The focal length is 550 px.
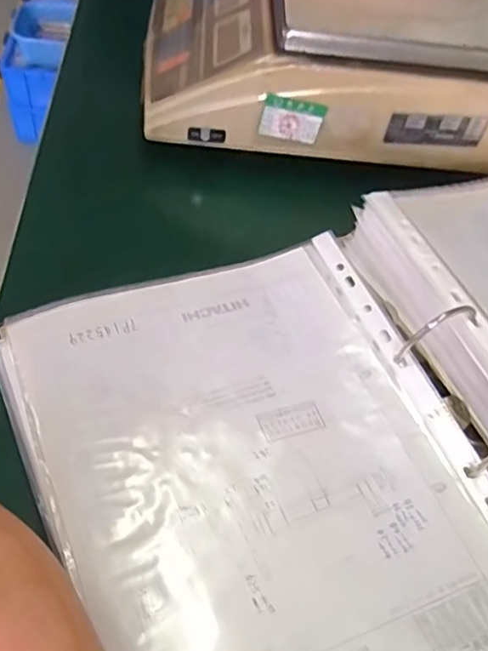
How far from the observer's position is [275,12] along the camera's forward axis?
454mm

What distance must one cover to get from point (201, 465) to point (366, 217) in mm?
220

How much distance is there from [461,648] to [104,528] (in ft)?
0.613

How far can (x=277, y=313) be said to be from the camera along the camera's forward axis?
377 mm

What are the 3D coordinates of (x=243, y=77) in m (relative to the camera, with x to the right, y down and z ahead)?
(-0.004, -0.175, 0.443)

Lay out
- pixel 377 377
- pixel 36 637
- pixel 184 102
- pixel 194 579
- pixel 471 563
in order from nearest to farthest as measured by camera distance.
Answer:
pixel 36 637, pixel 194 579, pixel 471 563, pixel 377 377, pixel 184 102

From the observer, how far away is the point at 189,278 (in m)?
0.383

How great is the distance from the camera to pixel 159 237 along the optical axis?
526 mm

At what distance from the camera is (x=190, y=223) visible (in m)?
0.527

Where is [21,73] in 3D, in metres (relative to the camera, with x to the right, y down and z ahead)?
(-0.565, -0.612, 1.462)

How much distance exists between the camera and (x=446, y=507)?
0.301 metres

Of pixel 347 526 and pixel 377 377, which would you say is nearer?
pixel 347 526

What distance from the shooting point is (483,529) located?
0.295 m

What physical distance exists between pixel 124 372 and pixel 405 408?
171 millimetres

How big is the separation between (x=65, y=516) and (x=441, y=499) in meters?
0.206

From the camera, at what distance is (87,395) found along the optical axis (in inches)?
12.27

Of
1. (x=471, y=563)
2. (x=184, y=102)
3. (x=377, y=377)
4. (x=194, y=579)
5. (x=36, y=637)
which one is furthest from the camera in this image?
(x=184, y=102)

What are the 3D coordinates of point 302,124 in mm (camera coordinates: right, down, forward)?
(42, -148, 465)

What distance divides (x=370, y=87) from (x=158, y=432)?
303 mm

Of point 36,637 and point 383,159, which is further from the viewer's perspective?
point 383,159

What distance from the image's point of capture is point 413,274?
38.3 cm

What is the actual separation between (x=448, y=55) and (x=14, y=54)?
131.2 cm

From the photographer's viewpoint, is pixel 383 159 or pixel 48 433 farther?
pixel 383 159
